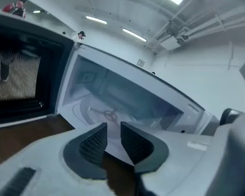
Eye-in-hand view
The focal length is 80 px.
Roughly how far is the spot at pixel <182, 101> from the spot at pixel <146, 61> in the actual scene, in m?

approximately 5.790 meters

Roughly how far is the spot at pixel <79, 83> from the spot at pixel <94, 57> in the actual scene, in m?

approximately 0.159 meters

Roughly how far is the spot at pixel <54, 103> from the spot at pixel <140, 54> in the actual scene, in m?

approximately 5.711 meters

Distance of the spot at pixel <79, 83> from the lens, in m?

approximately 0.261 meters

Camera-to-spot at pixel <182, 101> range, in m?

approximately 0.136 meters

